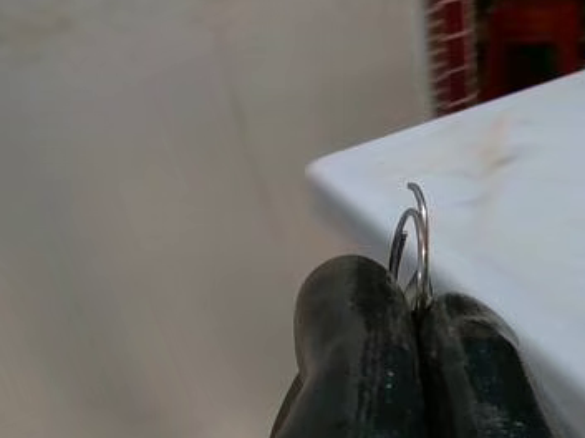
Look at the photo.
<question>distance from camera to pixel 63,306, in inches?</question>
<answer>It's 37.4 in away.</answer>
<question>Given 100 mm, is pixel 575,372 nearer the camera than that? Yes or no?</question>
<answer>No.</answer>
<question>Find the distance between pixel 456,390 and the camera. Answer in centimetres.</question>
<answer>I'd say 6.6 cm.</answer>
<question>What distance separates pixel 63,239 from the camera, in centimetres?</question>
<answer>The depth is 92.5 cm.</answer>
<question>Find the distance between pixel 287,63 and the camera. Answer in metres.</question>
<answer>Somewhere near 0.936 m.</answer>
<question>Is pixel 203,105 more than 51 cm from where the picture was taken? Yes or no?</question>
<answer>Yes.</answer>
